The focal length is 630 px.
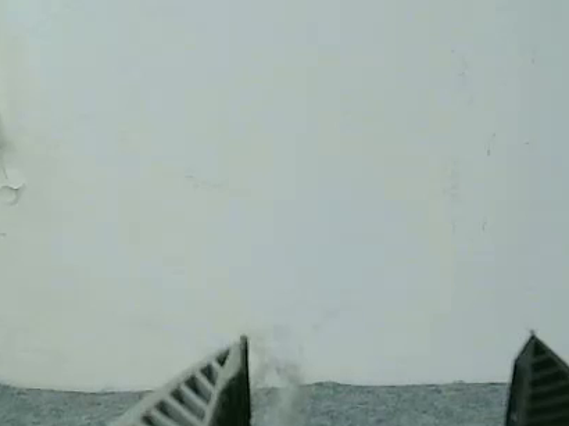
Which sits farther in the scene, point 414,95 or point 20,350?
point 20,350

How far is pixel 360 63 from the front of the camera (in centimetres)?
44.9

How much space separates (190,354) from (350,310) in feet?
0.469

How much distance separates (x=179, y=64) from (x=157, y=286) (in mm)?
178

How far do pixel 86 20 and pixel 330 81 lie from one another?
0.188 meters

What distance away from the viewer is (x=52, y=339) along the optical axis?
1.809ft

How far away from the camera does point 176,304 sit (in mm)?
520

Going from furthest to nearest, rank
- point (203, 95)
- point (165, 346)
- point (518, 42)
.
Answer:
point (165, 346) → point (203, 95) → point (518, 42)

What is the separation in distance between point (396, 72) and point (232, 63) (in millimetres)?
119

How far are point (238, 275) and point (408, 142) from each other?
171 mm

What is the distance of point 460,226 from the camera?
0.459 meters

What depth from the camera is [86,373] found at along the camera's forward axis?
553 millimetres

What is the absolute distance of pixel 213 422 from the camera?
3.84 inches

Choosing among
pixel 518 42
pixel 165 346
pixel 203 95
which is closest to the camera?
pixel 518 42

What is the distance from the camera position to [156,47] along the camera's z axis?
476 millimetres

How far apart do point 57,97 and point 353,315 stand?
11.25 inches

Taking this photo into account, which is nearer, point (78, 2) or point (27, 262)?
point (78, 2)

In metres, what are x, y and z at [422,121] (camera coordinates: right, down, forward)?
(0.099, -0.066, 0.449)

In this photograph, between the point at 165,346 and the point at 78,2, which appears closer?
the point at 78,2

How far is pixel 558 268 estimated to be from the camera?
451 millimetres

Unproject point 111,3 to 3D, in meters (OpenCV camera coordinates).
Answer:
(-0.126, -0.153, 0.475)

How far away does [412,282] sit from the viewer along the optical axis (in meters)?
0.475

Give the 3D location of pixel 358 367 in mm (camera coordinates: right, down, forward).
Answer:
(60, 125, 500)
